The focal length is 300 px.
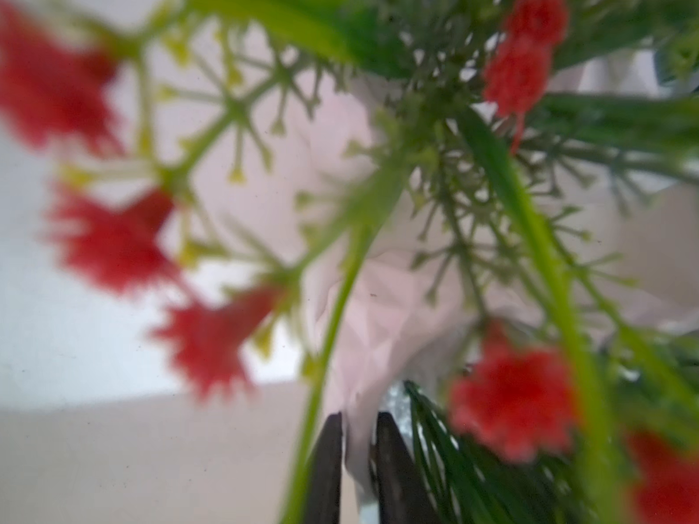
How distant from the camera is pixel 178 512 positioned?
0.160 metres

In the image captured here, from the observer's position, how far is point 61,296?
13.5 cm

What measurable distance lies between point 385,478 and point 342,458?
0.018 meters

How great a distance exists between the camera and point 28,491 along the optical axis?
142mm

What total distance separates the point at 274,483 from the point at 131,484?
0.069 m

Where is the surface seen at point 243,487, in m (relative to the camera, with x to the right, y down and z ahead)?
(-0.057, 0.115, 0.166)

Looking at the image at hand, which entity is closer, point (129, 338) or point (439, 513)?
point (439, 513)

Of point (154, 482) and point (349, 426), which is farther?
point (154, 482)

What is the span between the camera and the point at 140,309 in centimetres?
14.2

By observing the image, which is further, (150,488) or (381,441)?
(150,488)

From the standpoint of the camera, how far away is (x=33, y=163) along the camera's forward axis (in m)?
0.127

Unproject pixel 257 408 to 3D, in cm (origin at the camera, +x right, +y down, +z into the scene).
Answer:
(-4.8, 7.2, 15.8)

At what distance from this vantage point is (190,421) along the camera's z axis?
15.2cm

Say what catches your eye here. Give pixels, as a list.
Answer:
- orange-red-flowered pot (376, 296)

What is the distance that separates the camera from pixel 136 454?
0.149 meters

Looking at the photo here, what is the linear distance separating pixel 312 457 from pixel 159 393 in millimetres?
111

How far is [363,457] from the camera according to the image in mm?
83

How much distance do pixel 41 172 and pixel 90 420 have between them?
105mm
